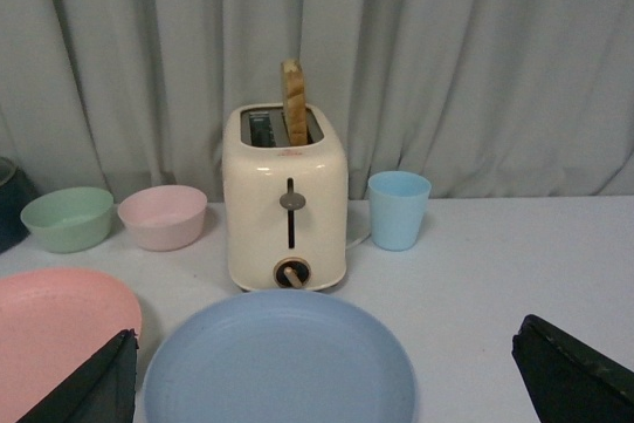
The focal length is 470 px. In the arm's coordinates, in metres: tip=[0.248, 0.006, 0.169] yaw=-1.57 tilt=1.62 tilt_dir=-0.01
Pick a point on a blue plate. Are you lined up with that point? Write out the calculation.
Blue plate: at (281, 393)
Going straight down, the gripper lands: below the picture
Offset right in the picture ≈ -0.005 m
Offset up in the picture ≈ 0.217 m
Picture right, in the arm's axes = (cos(yaw), sin(yaw)) = (cos(-1.57), sin(-1.57)) = (0.001, -1.000)
Picture up, in the arm's axes = (-sin(yaw), cos(yaw)) = (1.000, 0.001)
Move = offset right * picture right + offset up * picture up = -0.005 * (0.001, -1.000) + 0.217 * (1.000, 0.001) = (0.217, 0.005) m
Goal = tip + move = (0.248, 0.006) + (0.217, 0.005) = (0.465, 0.011) m
Distance to move = sqrt(0.217^2 + 0.005^2) = 0.217 m
Lined up (within 0.02 m)? 0.217 >= 0.02, so no
